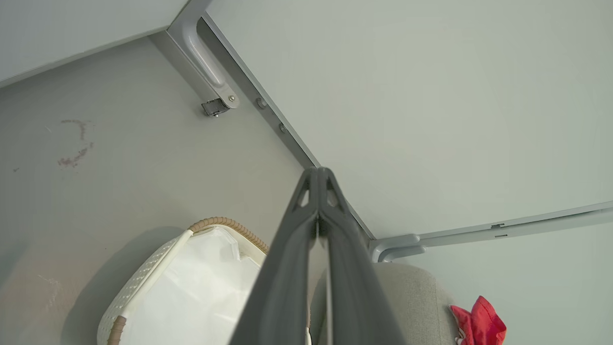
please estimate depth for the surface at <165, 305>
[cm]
37.0 cm.
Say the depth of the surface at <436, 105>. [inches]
22.1 in.
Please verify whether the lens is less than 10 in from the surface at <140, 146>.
No.
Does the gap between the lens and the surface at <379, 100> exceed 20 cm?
Yes.
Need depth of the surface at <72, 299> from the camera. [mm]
334 mm.
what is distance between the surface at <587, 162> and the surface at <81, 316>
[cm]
102.6 cm.
